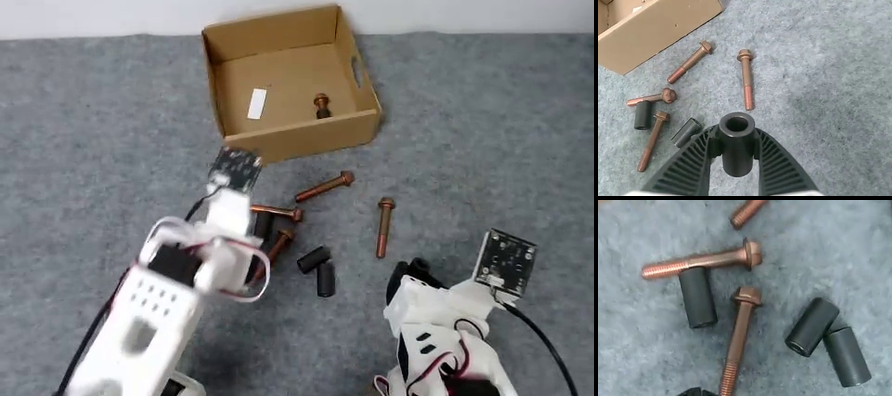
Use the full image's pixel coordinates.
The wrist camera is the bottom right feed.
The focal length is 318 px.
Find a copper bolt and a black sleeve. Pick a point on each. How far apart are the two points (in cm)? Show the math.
Copper bolt: pixel (737, 344), depth: about 17.4 cm
Black sleeve: pixel (697, 298), depth: about 16.8 cm
Difference across the image: about 3.3 cm
Depth difference = 17.4 - 16.8 = 0.6 cm
Distance = sqrt(difference across the image^2 + depth difference^2) = sqrt(3.3^2 + 0.6^2) = 3.4 cm
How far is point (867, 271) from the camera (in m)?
0.18
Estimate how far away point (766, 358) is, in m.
0.18
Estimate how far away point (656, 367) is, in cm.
17.9
